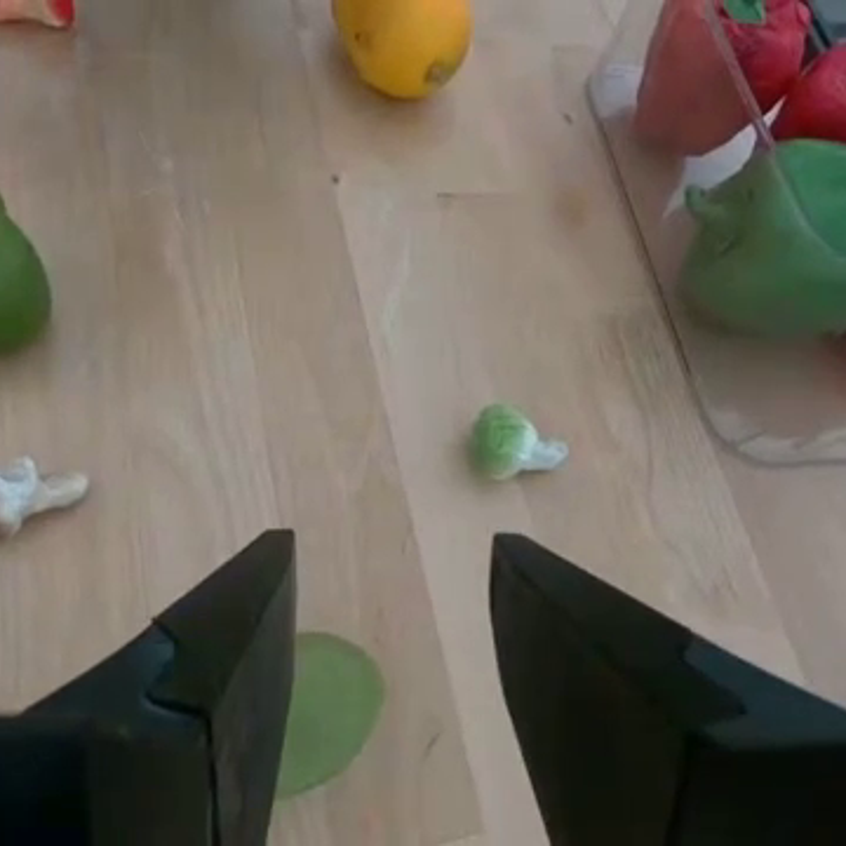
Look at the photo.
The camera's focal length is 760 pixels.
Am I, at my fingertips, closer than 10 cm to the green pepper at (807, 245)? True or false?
False
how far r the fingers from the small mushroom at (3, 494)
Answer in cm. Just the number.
15.6
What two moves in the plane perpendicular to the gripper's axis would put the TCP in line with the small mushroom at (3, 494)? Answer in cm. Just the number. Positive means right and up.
-10.7, -4.1
